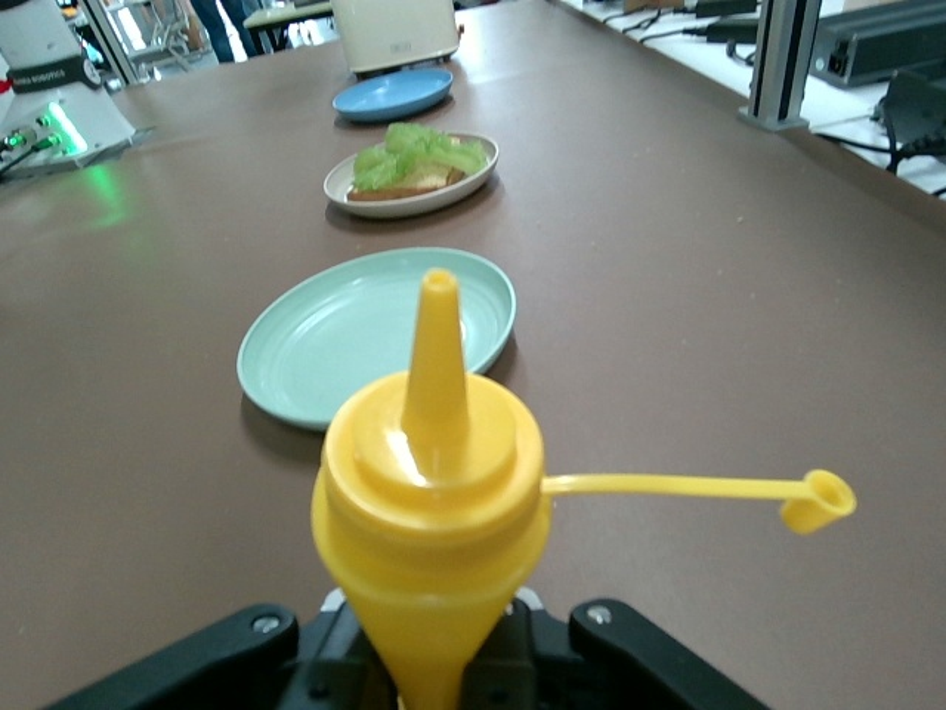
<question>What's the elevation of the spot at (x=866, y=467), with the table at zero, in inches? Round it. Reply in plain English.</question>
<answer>The spot at (x=866, y=467) is 0 inches above the table.</answer>
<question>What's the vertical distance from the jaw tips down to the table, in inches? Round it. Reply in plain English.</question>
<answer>The fingertips are 4 inches off the table.</answer>
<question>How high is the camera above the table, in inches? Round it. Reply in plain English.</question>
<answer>The lens's height over the table is 10 inches.</answer>
